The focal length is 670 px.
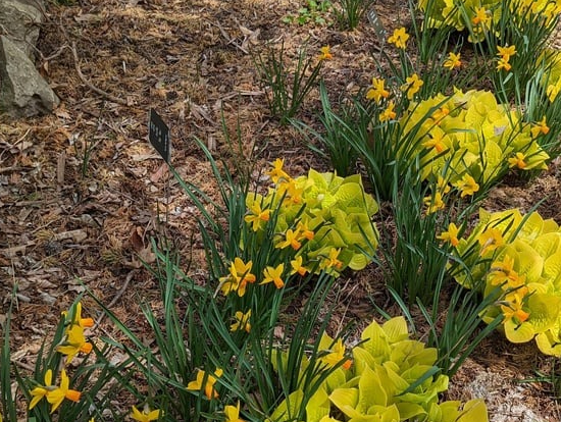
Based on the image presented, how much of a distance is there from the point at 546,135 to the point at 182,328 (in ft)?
5.48

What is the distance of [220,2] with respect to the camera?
4.06 meters

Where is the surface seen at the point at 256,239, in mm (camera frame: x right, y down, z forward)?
(-75, 93, 2185)

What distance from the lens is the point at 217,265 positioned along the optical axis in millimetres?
2150

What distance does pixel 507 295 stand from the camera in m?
2.05

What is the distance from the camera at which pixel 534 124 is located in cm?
276

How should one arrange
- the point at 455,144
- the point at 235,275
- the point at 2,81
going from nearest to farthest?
1. the point at 235,275
2. the point at 455,144
3. the point at 2,81

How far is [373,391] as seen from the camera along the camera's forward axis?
193cm

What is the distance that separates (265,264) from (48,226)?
42.9 inches

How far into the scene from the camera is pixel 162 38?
148 inches

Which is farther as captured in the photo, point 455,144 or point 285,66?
point 285,66

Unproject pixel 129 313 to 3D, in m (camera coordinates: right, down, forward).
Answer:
(-0.54, 0.37, 2.44)

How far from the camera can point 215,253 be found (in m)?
2.14

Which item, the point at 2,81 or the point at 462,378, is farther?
the point at 2,81

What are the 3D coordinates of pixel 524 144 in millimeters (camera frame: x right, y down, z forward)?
(1013, -276, 2748)

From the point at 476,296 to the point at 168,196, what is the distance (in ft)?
4.28

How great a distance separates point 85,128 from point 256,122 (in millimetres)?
784

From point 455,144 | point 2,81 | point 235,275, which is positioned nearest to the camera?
point 235,275

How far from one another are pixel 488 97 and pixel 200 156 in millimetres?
1305

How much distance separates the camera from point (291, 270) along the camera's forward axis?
228 centimetres

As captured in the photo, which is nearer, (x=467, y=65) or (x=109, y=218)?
(x=109, y=218)

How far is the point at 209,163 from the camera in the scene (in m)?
3.07

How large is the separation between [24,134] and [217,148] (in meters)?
0.84
